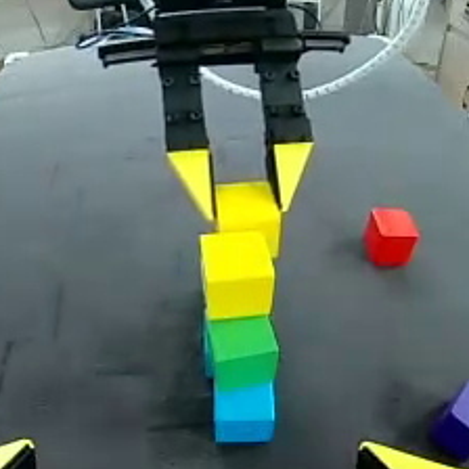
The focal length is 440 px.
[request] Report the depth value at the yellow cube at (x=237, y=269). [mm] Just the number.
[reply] 194
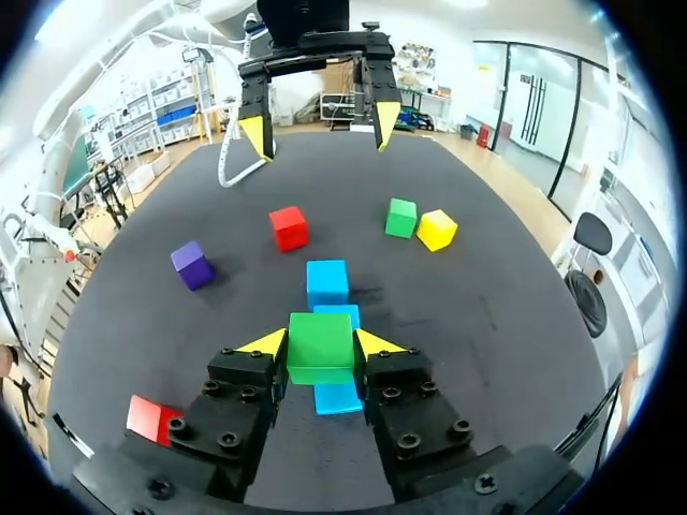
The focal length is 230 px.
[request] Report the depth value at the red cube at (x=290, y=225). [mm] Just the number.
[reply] 213
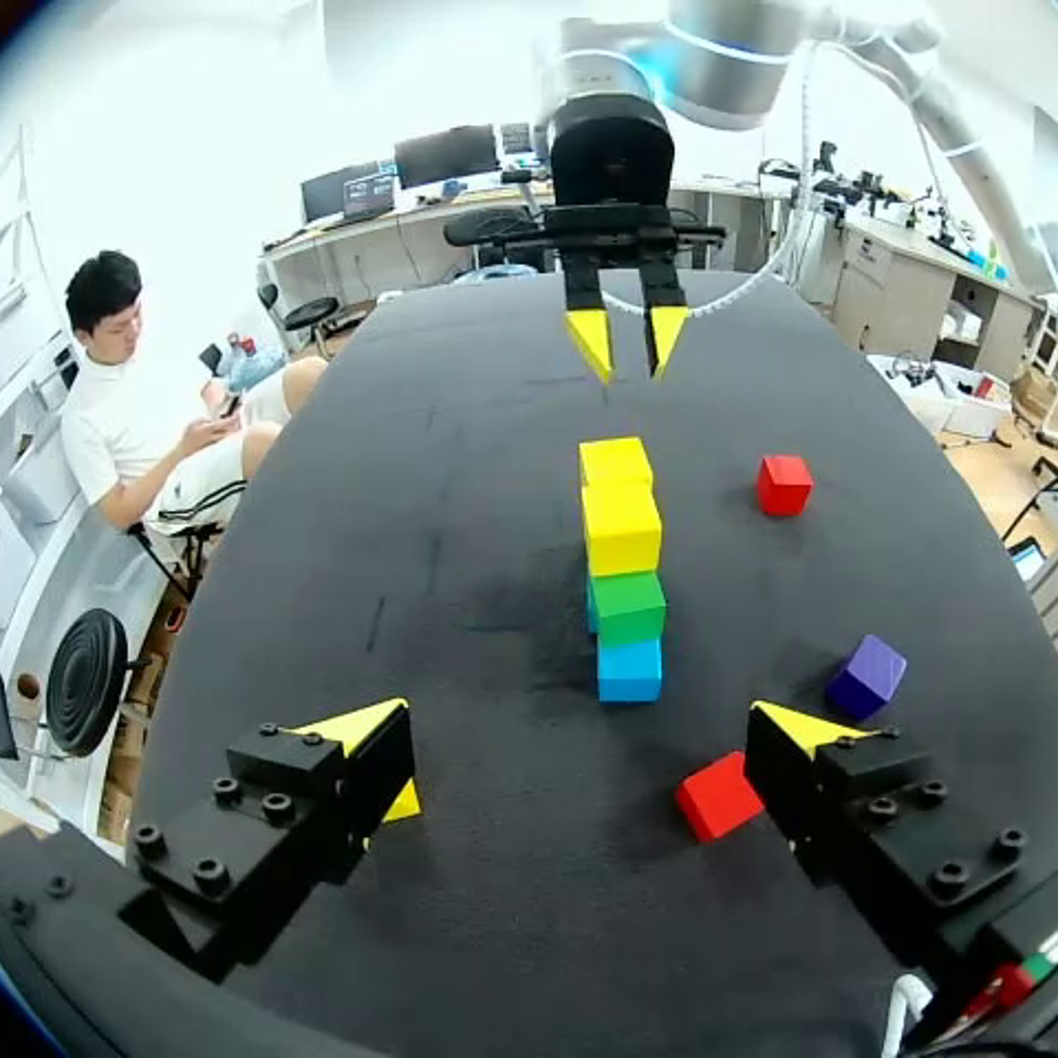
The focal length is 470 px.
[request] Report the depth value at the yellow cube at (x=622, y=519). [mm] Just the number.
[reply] 194
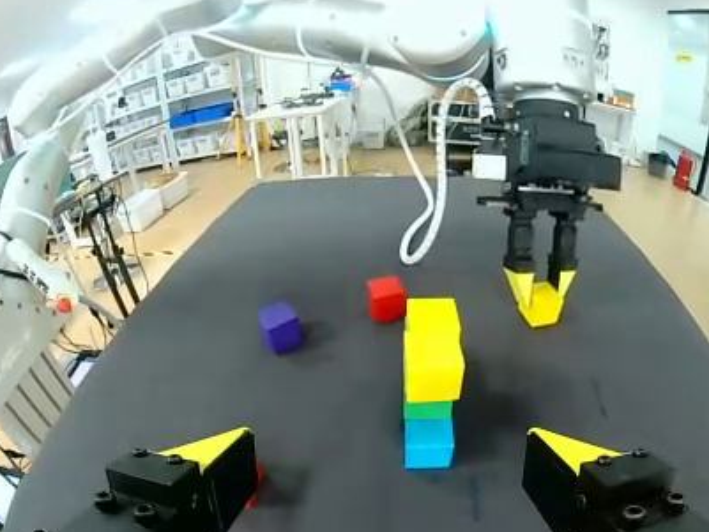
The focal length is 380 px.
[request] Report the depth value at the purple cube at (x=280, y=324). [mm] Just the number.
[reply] 310
